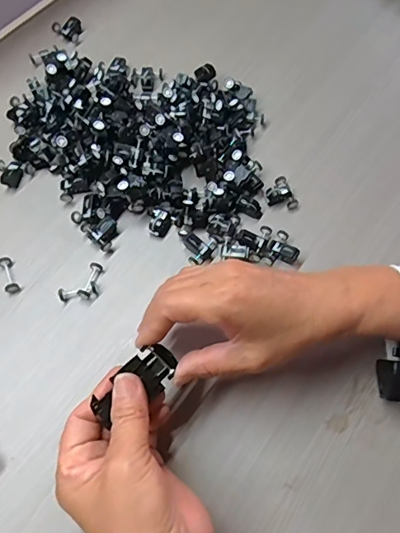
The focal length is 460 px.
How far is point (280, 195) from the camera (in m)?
0.415
